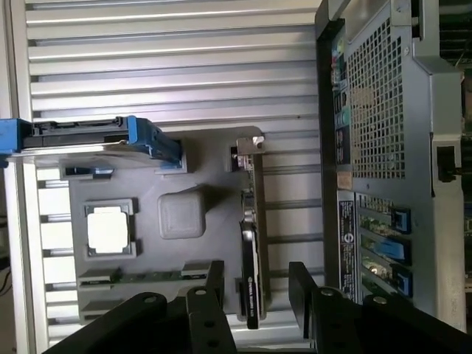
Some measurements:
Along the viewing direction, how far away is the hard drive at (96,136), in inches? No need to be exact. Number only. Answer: 7
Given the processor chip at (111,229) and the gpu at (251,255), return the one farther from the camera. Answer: processor chip
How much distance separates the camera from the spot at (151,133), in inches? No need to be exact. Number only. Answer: 7
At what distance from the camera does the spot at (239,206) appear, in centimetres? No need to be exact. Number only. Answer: 32
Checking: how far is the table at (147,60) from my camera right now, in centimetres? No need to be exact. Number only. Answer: 33
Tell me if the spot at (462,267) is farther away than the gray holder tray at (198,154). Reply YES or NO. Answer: NO
